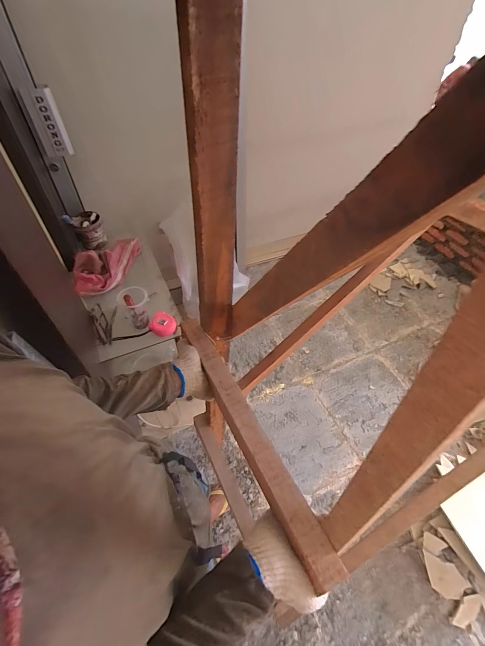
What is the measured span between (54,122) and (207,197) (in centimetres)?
110.7

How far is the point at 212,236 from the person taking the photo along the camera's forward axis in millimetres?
430

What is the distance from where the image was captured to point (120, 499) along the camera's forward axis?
0.25 metres

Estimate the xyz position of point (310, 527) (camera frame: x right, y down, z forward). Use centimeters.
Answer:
(8.6, 26.0, 37.9)

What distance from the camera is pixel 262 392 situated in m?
1.64

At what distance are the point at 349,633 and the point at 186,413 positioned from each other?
3.444 ft

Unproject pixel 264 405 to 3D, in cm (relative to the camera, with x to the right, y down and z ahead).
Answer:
(11.6, 44.3, 159.3)

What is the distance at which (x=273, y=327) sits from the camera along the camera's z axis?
1964mm

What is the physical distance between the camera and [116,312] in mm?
1101

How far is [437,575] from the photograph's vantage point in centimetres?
115.2

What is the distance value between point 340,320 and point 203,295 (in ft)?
5.36

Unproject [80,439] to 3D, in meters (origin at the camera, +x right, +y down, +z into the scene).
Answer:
(-0.127, 0.092, 0.234)

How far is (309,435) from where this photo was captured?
4.882 feet

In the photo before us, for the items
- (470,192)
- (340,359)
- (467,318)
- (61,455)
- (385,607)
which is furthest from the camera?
(340,359)

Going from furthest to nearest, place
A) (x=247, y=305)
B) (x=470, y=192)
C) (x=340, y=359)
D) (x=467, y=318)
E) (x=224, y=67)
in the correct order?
(x=340, y=359)
(x=247, y=305)
(x=224, y=67)
(x=470, y=192)
(x=467, y=318)

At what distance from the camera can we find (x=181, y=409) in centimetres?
156.1

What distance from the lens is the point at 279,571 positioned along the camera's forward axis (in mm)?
351

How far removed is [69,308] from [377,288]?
6.511ft

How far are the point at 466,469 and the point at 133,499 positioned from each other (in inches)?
29.92

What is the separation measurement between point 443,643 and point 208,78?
1.75 meters

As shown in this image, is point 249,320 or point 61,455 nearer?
point 61,455

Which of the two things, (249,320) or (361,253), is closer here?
(361,253)

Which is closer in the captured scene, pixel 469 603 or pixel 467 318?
pixel 467 318
